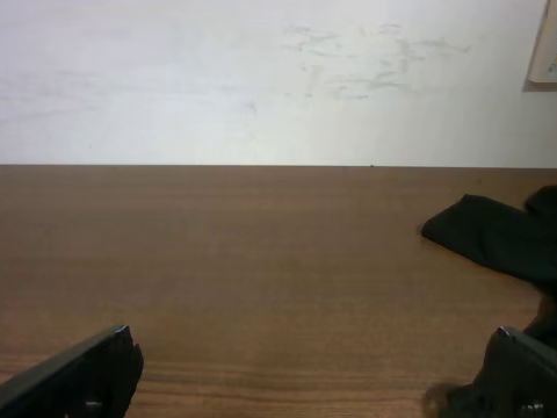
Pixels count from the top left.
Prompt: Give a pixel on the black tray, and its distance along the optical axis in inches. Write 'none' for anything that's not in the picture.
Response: none

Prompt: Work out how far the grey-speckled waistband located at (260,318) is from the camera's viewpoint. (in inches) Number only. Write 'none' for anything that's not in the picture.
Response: none

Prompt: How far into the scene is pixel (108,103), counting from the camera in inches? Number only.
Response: 23.7

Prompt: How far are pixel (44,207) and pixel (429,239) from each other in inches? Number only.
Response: 19.7

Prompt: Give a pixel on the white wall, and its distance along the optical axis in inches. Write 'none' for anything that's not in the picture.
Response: (233,80), 22.6 in

